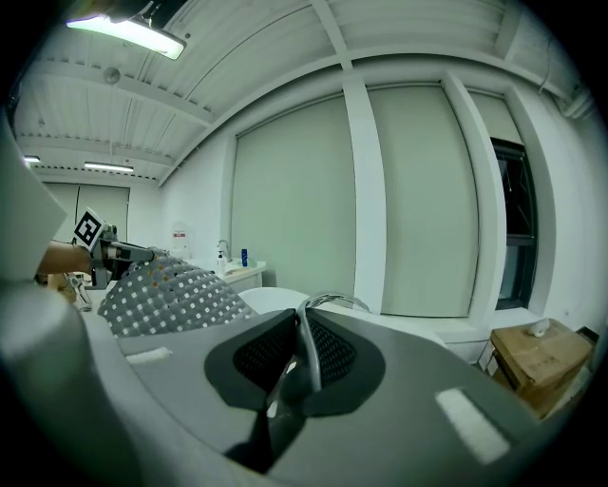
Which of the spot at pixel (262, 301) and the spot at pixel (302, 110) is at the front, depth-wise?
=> the spot at pixel (262, 301)
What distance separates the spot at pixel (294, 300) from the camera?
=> about 106.1 cm
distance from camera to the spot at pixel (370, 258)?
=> about 90.0 cm
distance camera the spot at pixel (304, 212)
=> about 125.6 cm
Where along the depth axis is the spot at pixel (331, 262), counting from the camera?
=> about 117.4 cm
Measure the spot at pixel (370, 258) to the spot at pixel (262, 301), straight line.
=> about 82.5 cm
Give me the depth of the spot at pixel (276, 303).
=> about 103.4 cm
